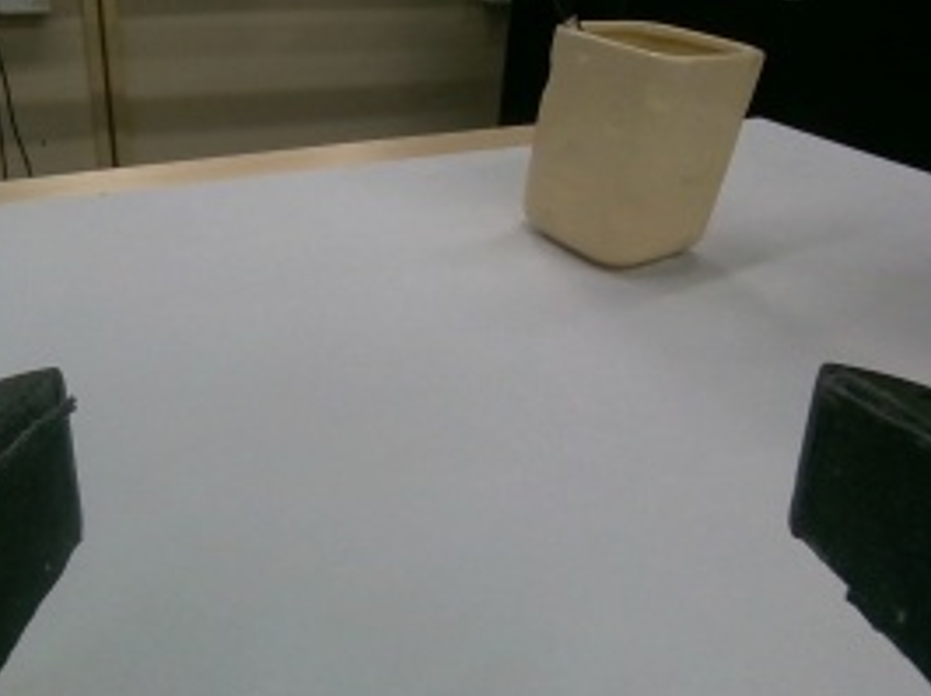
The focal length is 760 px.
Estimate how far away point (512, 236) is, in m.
0.424
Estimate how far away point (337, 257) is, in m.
0.386
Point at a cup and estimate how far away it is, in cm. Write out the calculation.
Pixel: (635, 141)
Edge pixels: (536, 120), (726, 168)
Apparent size = sqrt((726 - 536)^2 + (168 - 120)^2) = 196 px
True size ≈ 9.9 cm
Distance = focal length * true size / apparent size = 760 * 9.9 / 196 = 38.4 cm
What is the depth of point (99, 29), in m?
1.377
